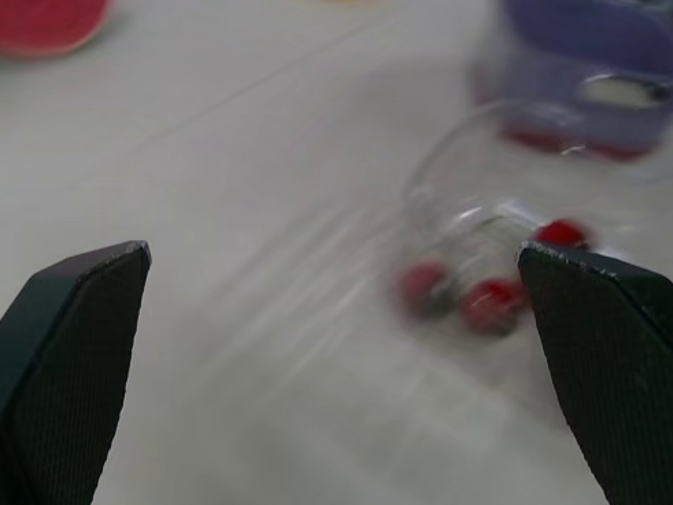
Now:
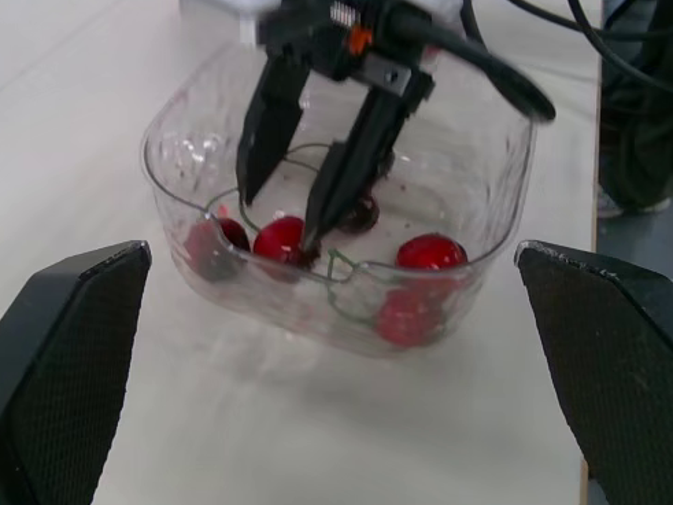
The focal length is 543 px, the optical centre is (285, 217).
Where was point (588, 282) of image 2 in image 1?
on the gripper
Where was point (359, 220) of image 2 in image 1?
hidden
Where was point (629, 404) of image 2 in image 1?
on the gripper
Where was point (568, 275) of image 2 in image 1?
on the gripper
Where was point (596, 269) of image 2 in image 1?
on the gripper
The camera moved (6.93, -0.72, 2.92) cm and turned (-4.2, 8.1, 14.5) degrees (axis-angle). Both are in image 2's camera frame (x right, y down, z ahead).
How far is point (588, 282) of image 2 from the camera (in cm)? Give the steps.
Match in image 1: it moves with the camera, so can't triangulate
Estimated depth ≈ 8.1 cm
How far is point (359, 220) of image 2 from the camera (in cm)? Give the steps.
Match in image 1: hidden, so can't triangulate
Estimated depth ≈ 28.0 cm
